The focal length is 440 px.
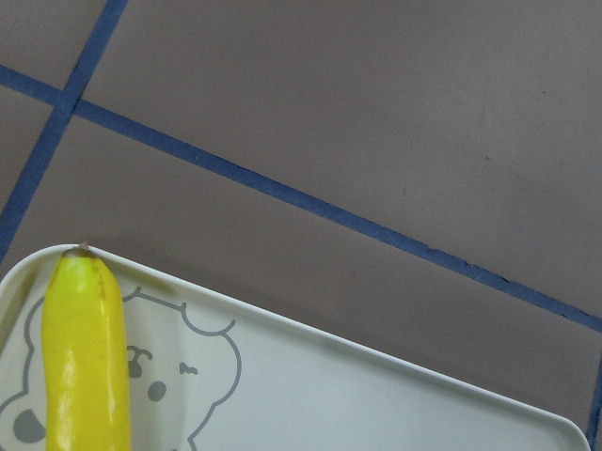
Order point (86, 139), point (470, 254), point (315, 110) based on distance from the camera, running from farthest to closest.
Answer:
point (470, 254) > point (315, 110) > point (86, 139)

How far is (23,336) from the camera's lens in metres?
0.219

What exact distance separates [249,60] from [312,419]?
0.219 metres

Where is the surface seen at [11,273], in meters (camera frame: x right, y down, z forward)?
(-0.140, 0.022, 0.211)

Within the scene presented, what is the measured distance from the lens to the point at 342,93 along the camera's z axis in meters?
0.284

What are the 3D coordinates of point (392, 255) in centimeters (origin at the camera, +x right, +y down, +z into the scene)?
(5.9, 1.8, 28.3)

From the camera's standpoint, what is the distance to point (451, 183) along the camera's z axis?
0.300 metres

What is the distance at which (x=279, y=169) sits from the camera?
0.268 metres

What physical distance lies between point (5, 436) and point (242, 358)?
0.395 feet

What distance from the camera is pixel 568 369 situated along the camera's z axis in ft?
1.023

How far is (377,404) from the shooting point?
0.878ft

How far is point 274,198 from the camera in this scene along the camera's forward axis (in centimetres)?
26.5

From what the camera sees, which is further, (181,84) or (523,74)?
(523,74)

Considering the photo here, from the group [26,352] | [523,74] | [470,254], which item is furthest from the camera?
[523,74]

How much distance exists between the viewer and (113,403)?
198mm

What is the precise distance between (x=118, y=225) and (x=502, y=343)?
25.8cm

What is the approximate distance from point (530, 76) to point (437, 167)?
0.112m

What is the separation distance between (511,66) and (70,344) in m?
0.337

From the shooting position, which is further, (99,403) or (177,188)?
(177,188)

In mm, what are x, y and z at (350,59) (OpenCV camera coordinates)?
(32, -111, 288)

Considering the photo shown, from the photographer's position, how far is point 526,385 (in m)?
0.301

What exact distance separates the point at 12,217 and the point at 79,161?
0.144ft

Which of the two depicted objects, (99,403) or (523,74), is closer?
(99,403)
